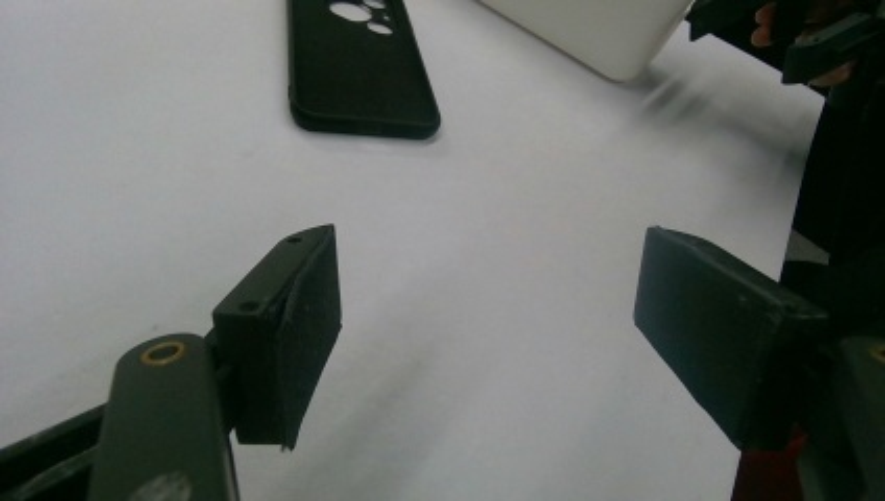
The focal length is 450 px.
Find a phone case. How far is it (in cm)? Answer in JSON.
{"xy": [360, 92], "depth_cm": 24.7}
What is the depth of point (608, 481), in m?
0.160
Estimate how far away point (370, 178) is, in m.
0.218
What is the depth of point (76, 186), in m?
0.172
